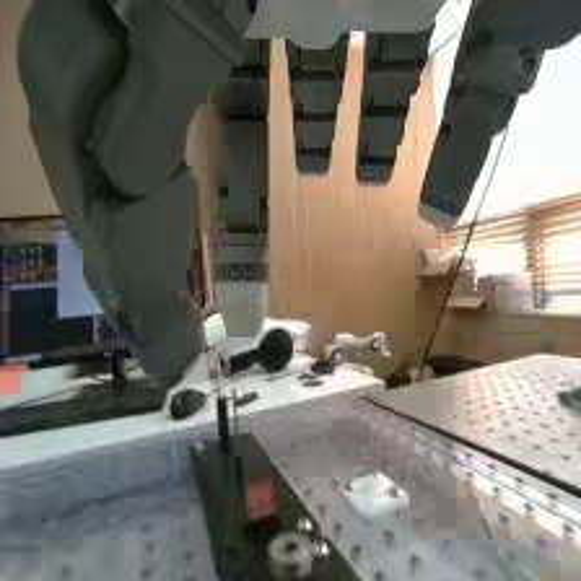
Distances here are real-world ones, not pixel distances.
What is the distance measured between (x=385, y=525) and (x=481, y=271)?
314.8cm

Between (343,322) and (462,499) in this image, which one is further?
(343,322)

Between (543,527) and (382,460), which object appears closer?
(543,527)

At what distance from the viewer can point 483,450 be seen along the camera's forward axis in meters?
0.33

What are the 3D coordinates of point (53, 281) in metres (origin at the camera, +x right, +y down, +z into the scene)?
(-0.664, -0.016, 0.970)

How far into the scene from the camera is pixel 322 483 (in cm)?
29.9

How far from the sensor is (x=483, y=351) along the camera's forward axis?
283.1 cm

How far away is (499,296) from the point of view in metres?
2.74

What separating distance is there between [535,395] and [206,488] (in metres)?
0.42

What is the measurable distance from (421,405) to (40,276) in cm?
100.8

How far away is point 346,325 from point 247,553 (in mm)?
2848

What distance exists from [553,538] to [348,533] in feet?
0.40

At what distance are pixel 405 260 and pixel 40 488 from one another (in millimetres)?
3267

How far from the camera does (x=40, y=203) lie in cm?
237.2

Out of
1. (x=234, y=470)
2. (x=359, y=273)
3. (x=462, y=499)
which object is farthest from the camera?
(x=359, y=273)

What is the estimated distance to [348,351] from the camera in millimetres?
2725

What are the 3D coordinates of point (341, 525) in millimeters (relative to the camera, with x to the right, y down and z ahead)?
(32, 123, 244)

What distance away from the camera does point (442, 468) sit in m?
0.30

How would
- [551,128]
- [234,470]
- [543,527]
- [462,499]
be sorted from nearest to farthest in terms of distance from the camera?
[543,527] < [462,499] < [234,470] < [551,128]

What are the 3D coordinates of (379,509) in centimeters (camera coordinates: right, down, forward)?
(6.0, 11.7, 24.9)

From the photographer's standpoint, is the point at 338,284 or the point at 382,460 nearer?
the point at 382,460

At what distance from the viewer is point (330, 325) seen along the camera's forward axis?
2.95 m

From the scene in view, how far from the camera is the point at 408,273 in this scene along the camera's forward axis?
3330 mm
